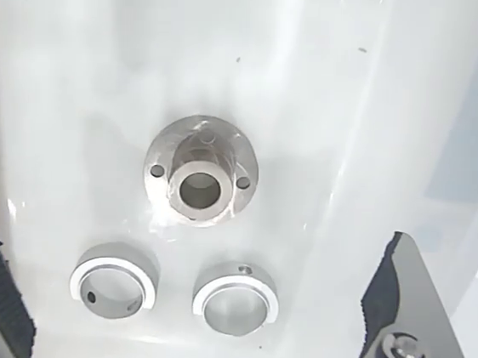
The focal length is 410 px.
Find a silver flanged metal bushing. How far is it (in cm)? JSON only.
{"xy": [200, 163], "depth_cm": 18.0}
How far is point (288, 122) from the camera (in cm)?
19.4
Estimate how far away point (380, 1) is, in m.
0.167
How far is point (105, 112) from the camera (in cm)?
19.4
